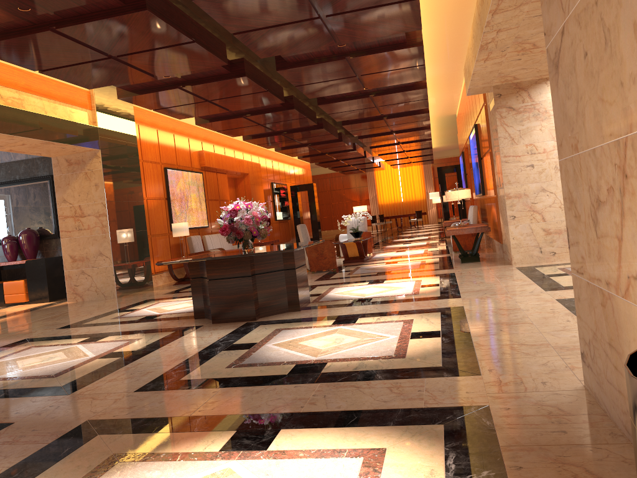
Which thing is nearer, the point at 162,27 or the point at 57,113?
the point at 162,27

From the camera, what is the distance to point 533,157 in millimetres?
8249

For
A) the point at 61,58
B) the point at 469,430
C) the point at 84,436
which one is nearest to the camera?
the point at 469,430

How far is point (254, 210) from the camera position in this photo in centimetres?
660

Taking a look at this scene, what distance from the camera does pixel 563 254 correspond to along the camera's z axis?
26.9 feet

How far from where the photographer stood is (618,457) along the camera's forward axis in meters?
2.10

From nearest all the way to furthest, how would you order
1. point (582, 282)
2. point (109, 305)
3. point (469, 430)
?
point (469, 430) < point (582, 282) < point (109, 305)

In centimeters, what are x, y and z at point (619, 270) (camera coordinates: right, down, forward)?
(115, 20, 211)

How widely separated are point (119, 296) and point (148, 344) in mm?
5215

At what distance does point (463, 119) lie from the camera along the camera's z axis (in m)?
15.2

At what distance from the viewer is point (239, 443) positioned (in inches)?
104

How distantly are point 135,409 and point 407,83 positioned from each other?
27.7 feet

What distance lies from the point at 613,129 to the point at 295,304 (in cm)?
473

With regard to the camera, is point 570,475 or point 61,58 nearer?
point 570,475

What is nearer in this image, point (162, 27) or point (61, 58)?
point (162, 27)

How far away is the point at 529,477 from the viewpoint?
2022 millimetres

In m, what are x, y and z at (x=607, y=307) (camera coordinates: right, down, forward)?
(1.22, 0.38, 2.33)

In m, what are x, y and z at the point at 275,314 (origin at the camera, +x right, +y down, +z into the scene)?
(-0.48, 1.11, 6.27)

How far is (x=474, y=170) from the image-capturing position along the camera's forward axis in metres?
12.7

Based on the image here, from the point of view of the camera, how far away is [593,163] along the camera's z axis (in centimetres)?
230

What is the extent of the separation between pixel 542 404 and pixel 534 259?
5.97 meters

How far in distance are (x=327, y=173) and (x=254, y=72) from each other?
83.1ft

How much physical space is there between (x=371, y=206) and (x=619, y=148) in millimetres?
31426
